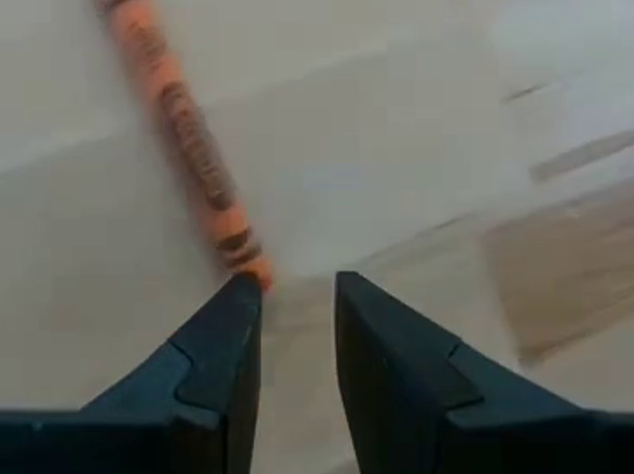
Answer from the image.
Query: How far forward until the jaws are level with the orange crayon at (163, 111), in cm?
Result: Projected onto the approach axis, the distance from the fingertips to the orange crayon at (163, 111) comes to 3.1 cm.
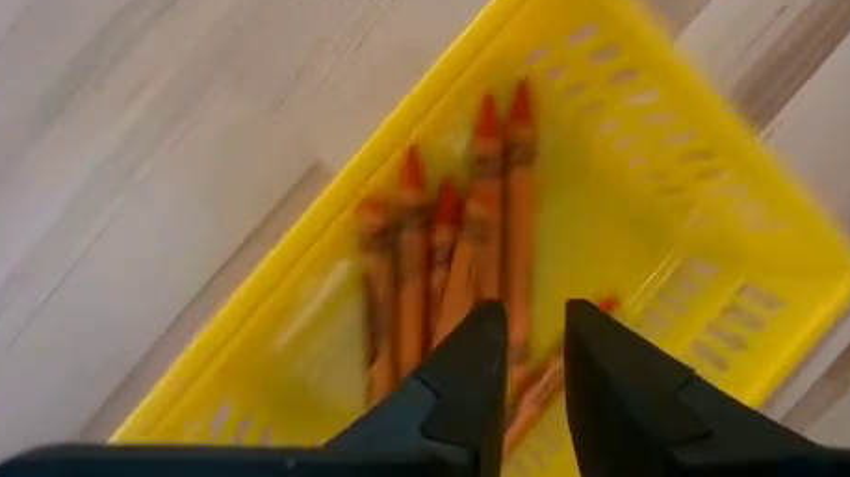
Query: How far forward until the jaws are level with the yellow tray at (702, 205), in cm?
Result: Projected onto the approach axis, the distance from the fingertips to the yellow tray at (702, 205) comes to 6.5 cm.
